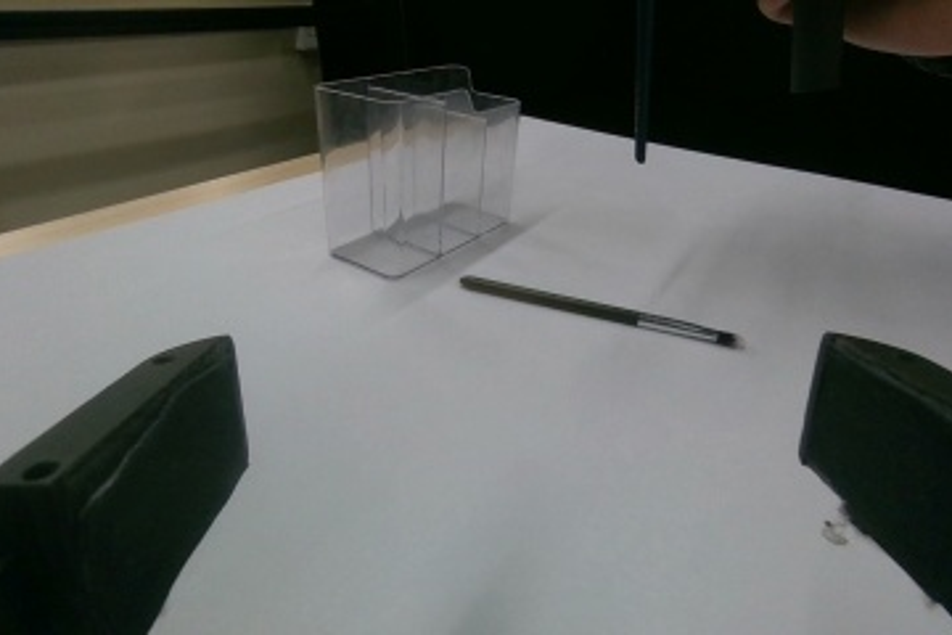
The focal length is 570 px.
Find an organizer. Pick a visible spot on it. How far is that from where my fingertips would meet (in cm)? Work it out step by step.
Where the fingertips would meet: at (517, 351), depth ≈ 11.2 cm
Organizer: at (416, 133), depth ≈ 30.1 cm
Ahead = object depth - fingertip depth = 30.1 - 11.2 = 18.9 cm
Right of the fingertips ≈ -3.5 cm
Down from the fingertips ≈ -10.3 cm
Straight-line distance = √(ahead² + right² + down²) = √(18.9² + (-3.5)² + (-10.3)²) = 21.8 cm
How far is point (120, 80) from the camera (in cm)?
131.0
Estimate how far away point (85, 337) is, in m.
0.27
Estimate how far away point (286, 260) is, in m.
0.35
